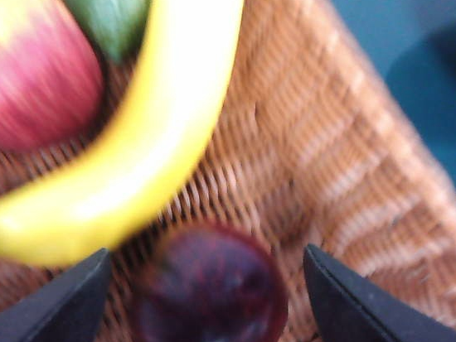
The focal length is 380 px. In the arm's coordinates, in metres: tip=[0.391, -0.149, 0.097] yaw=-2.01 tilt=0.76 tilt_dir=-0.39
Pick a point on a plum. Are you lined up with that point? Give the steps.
Plum: pixel (208, 306)
Going straight down, the gripper lands at: (212, 259)
Offset right in the picture ≈ -0.002 m
Offset up in the picture ≈ -0.015 m
Picture right, in the arm's axes = (cos(yaw), sin(yaw)) = (cos(-2.01), sin(-2.01)) = (-0.425, -0.905)
Picture up, in the arm's axes = (-sin(yaw), cos(yaw)) = (0.905, -0.425)
Move = offset right × picture right + offset up × picture up = -0.002 × (-0.425, -0.905) + (-0.015) × (0.905, -0.425) = (-0.013, 0.008) m
Target = tip + move = (0.391, -0.149) + (-0.013, 0.008) = (0.378, -0.141) m
Length of the move = √((-0.013)² + 0.008²) = 0.015 m
Lined up (within 0.02 m)? 0.015 < 0.02, so yes
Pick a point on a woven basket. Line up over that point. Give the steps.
Woven basket: pixel (315, 160)
Going straight down, the gripper lands at: (212, 259)
Offset right in the picture ≈ 0.048 m
Offset up in the picture ≈ 0.051 m
Picture right, in the arm's axes = (cos(yaw), sin(yaw)) = (cos(-2.01), sin(-2.01)) = (-0.425, -0.905)
Picture up, in the arm's axes = (-sin(yaw), cos(yaw)) = (0.905, -0.425)
Move = offset right × picture right + offset up × picture up = 0.048 × (-0.425, -0.905) + 0.051 × (0.905, -0.425) = (0.026, -0.065) m
Target = tip + move = (0.391, -0.149) + (0.026, -0.065) = (0.417, -0.214) m
Length of the move = √(0.026² + (-0.065)²) = 0.070 m
Lined up before moving (within 0.02 m)? 0.070 ≥ 0.02, so no
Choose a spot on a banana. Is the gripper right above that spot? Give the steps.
Banana: pixel (84, 207)
Going straight down, the gripper lands at: (212, 259)
Offset right in the picture ≈ -0.049 m
Offset up in the picture ≈ 0.022 m
Picture right, in the arm's axes = (cos(yaw), sin(yaw)) = (cos(-2.01), sin(-2.01)) = (-0.425, -0.905)
Picture up, in the arm's axes = (-sin(yaw), cos(yaw)) = (0.905, -0.425)
Move = offset right × picture right + offset up × picture up = -0.049 × (-0.425, -0.905) + 0.022 × (0.905, -0.425) = (0.041, 0.035) m
Target = tip + move = (0.391, -0.149) + (0.041, 0.035) = (0.432, -0.114) m
Length of the move = √(0.041² + 0.035²) = 0.054 m
Lined up (within 0.02 m)? 0.054 ≥ 0.02, so no
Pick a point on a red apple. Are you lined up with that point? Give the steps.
Red apple: pixel (21, 79)
Going straight down, the gripper lands at: (212, 259)
Offset right in the picture ≈ -0.072 m
Offset up in the picture ≈ 0.068 m
Picture right, in the arm's axes = (cos(yaw), sin(yaw)) = (cos(-2.01), sin(-2.01)) = (-0.425, -0.905)
Picture up, in the arm's axes = (-sin(yaw), cos(yaw)) = (0.905, -0.425)
Move = offset right × picture right + offset up × picture up = -0.072 × (-0.425, -0.905) + 0.068 × (0.905, -0.425) = (0.092, 0.036) m
Target = tip + move = (0.391, -0.149) + (0.092, 0.036) = (0.483, -0.113) m
Length of the move = √(0.092² + 0.036²) = 0.099 m
Lined up (within 0.02 m)? 0.099 ≥ 0.02, so no
